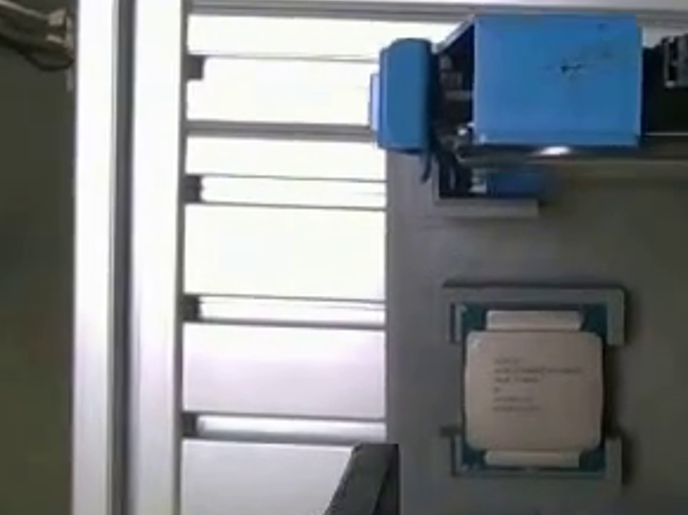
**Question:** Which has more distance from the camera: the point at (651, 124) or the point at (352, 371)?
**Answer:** point at (352, 371)

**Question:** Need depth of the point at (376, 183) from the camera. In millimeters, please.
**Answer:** 307

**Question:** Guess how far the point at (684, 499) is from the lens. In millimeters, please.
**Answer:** 292

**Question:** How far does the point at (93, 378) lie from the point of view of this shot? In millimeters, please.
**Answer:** 326

